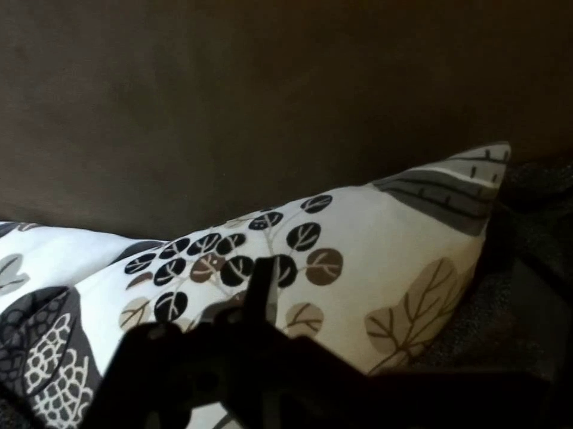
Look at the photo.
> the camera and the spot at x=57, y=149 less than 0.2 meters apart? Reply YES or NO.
NO
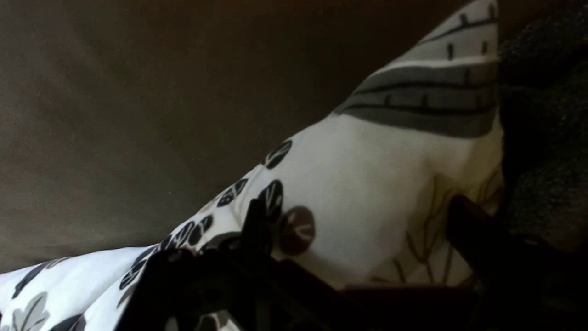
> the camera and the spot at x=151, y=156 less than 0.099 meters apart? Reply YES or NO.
NO
